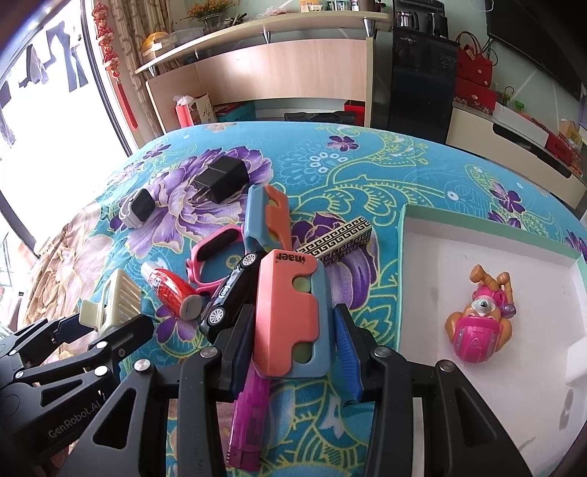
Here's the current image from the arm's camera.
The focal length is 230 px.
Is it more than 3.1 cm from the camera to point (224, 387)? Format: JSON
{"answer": true}
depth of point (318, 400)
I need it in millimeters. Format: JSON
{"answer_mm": 111}
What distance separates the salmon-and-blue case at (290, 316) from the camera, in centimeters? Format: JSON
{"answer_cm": 10.5}
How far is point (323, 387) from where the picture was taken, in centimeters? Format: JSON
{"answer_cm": 11.7}
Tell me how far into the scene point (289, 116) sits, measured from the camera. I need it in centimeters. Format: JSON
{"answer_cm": 111.5}
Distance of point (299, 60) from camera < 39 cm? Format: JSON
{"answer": false}
